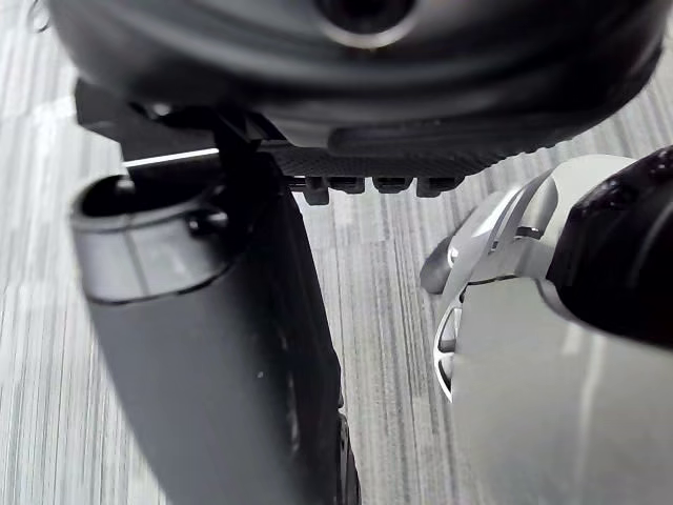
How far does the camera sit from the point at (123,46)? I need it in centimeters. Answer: 4.1 cm
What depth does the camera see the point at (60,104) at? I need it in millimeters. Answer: 837 mm
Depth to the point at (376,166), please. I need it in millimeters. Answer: 81 mm
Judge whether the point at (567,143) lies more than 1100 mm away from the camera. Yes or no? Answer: No
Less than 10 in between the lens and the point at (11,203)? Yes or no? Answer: No
